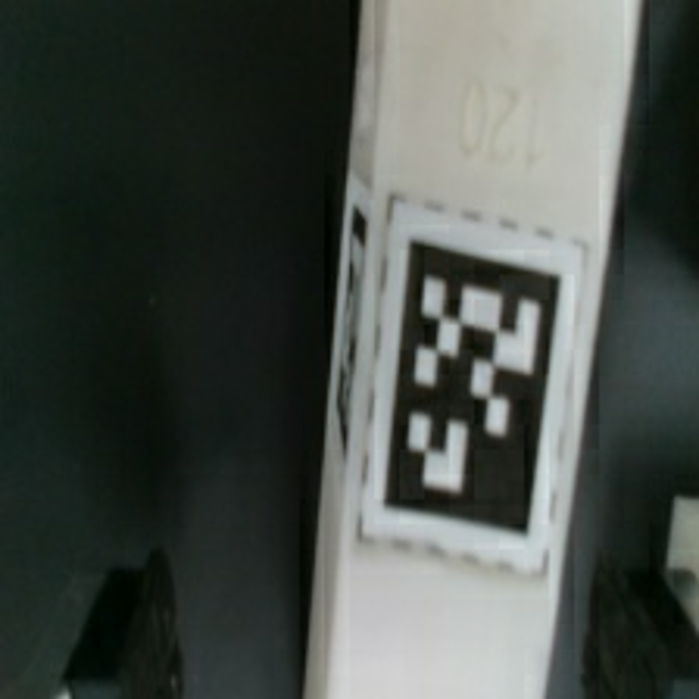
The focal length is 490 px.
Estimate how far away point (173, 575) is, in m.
0.09
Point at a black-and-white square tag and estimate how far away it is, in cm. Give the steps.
Position in the image: (479, 319)
Edges: (378, 376), (561, 396)
Span in the image = √((561 − 378)² + (396 − 376)²) = 184 px
True span ≈ 2.4 cm
Depth = focal length × true span ÷ span in the image = 490 × 2.4 ÷ 184 = 6.4 cm
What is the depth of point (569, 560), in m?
0.10
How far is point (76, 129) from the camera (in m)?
0.08
